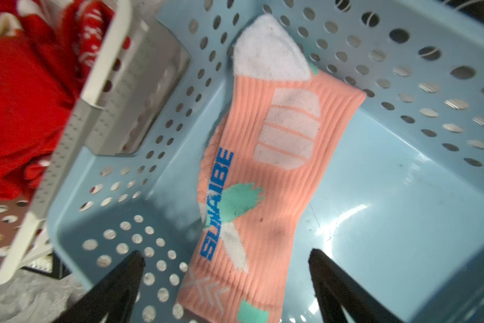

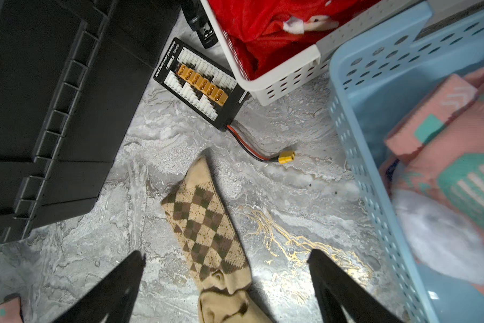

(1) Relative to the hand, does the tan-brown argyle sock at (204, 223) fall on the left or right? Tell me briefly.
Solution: Hmm, left.
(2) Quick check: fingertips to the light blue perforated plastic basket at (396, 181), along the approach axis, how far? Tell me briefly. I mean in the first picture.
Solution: 59 millimetres forward.
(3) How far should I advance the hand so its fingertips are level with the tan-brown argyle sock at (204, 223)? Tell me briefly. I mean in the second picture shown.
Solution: 122 millimetres in the pointing direction.
